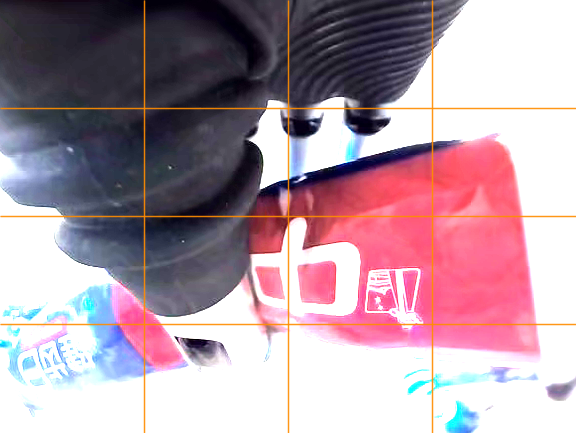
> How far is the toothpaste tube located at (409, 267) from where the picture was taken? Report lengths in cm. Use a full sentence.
The toothpaste tube located at (409, 267) is at a depth of 7.4 cm.
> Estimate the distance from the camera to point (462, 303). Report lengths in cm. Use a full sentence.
The distance between the camera and point (462, 303) comes out to 7.1 cm.
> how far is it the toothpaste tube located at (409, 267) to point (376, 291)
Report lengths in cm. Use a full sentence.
As the crow flies, the toothpaste tube located at (409, 267) to point (376, 291) is 1.0 cm.
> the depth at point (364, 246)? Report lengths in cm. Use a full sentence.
Point (364, 246) lies at roughly 7.6 cm from the camera.
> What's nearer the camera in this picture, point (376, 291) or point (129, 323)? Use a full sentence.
Between point (129, 323) and point (376, 291), the nearer to the camera turns out to be point (376, 291).
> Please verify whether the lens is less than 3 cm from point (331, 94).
No
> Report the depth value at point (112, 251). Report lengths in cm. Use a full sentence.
The range from the camera to point (112, 251) is 5.8 cm.
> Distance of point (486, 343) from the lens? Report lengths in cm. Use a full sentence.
Point (486, 343) is at a depth of 7.1 cm.
